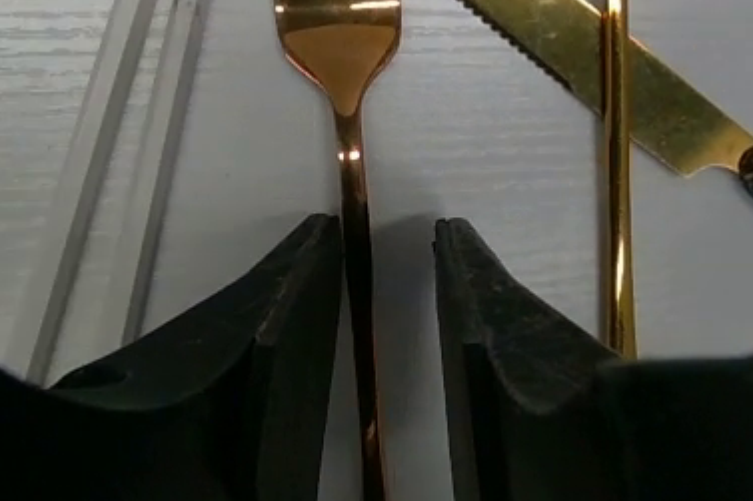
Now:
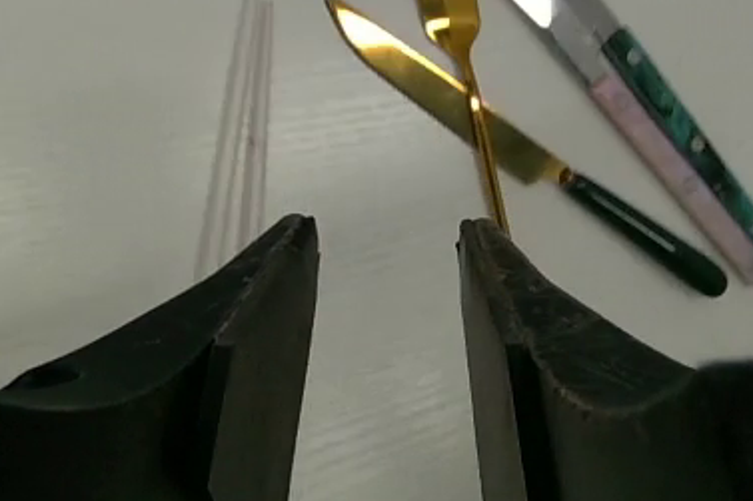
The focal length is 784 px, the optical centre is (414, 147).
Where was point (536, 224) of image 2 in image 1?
[682, 238]
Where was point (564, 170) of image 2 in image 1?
[750, 151]
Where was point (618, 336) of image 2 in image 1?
on the gripper
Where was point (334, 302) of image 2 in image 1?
hidden
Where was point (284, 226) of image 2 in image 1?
on the gripper
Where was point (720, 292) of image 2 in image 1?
out of view
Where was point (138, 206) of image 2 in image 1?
out of view
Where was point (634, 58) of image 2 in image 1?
out of view
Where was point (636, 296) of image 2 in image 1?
out of view
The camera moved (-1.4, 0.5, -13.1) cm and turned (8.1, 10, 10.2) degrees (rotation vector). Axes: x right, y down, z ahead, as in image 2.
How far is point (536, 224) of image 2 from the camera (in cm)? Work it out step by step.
Same point in image 1: (682, 238)
Lens distortion: small
With the camera's turn undone = (682, 238) rotated by (-8.1, -10, -10.2) degrees = (562, 309)
Parallax in y = 309 − 224 = 85 px
Pixels from centre = 309 − 147 = 162 px
Depth = (focal length × move down − pixels from centre × move ahead) / parallax = (784 × 0.5 − 162 × (-13.1)) / 85 = (392 − (-2122.2)) / 85 = 2514.2 / 85 = 29.6 cm
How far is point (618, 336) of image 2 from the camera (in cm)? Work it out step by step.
Same point in image 1: it moves with the camera, so can't triangulate
Depth ≈ 8.8 cm
